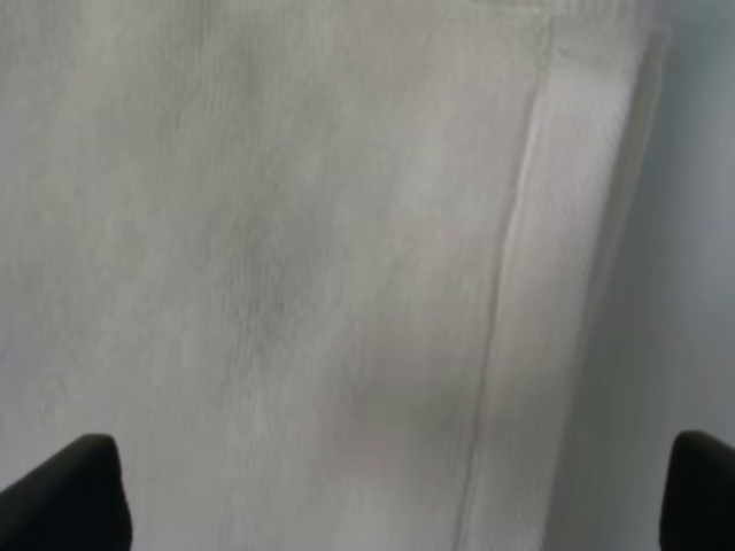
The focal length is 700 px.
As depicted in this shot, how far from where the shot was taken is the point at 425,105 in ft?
0.48

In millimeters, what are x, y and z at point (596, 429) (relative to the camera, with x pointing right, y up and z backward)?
(53, -36, -166)

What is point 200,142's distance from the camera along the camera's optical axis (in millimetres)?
152

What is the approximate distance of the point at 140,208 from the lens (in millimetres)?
156

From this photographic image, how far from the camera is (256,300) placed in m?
0.16

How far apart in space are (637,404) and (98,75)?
140mm

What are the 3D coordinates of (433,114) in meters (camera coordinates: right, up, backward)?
(0.013, 0.034, -0.146)

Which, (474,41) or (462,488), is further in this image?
(462,488)

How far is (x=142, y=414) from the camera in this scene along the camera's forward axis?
0.17m

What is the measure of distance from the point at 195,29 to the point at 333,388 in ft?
0.28

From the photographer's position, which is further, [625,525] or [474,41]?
[625,525]

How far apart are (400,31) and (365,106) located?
0.02 meters

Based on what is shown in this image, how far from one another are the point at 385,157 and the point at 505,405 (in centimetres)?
6.4

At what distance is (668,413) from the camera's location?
163 mm

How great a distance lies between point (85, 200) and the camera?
15.6 centimetres

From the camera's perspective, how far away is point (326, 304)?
0.16m
